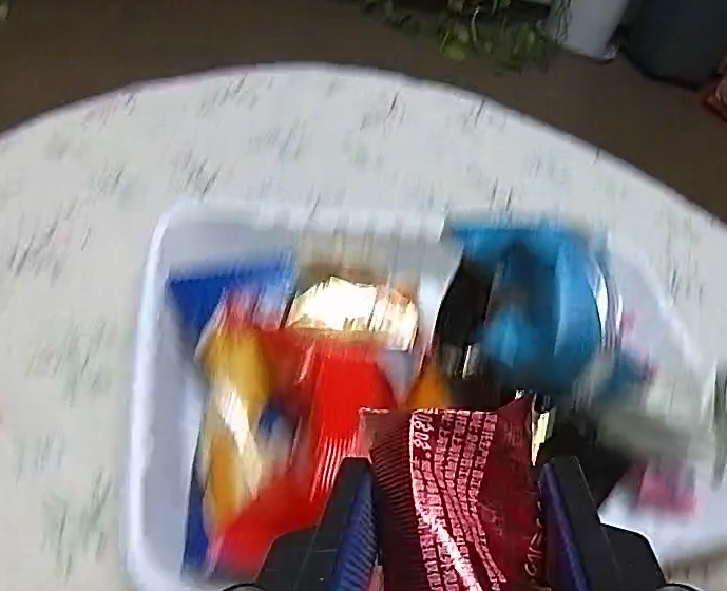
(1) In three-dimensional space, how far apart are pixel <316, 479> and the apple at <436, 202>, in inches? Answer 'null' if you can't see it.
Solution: null
(2) Estimate the distance that separates pixel <80, 282> and pixel <469, 75>. I need it in inches.
Solution: 62.4 inches
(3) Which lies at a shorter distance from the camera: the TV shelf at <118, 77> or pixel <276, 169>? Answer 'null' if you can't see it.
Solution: null
